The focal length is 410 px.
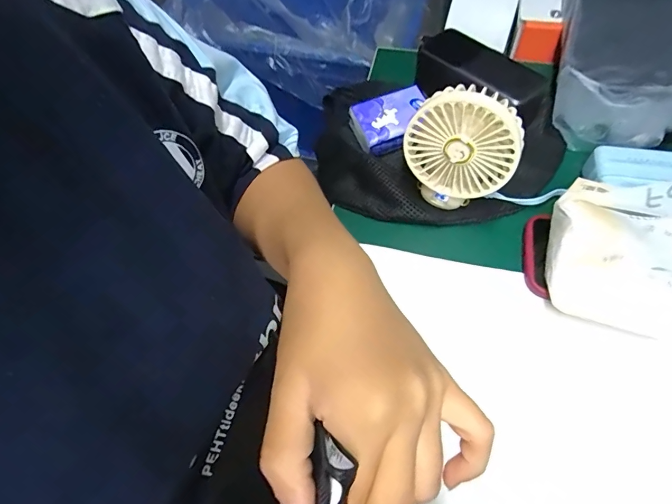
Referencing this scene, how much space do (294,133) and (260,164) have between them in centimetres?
4.6

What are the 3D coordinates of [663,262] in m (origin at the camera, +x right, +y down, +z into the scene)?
(0.232, 0.008, 0.289)

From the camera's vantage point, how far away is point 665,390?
31.7 centimetres

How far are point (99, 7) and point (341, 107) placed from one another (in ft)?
1.035

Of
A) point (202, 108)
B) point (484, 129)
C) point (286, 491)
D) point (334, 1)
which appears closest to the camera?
point (286, 491)

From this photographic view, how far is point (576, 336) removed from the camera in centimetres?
33.5

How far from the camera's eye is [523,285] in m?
0.349

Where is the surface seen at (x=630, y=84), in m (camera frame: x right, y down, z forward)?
(0.290, -0.165, 0.402)

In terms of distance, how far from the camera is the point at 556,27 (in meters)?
0.458

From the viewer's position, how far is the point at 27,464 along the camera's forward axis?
0.529 feet

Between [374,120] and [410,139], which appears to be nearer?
[410,139]

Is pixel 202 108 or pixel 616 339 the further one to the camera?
pixel 616 339

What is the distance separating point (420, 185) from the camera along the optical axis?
14.98 inches

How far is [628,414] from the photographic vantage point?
13.01 inches

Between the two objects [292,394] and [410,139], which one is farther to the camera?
[410,139]

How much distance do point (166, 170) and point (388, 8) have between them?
959 millimetres

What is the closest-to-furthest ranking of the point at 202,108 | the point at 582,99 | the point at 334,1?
1. the point at 202,108
2. the point at 582,99
3. the point at 334,1

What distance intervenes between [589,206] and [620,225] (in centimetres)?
2.4

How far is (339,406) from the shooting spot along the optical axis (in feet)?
0.472

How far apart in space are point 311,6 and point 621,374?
1.094m

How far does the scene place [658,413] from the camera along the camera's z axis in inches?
12.69

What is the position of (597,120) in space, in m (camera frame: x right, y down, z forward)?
(0.260, -0.131, 0.406)
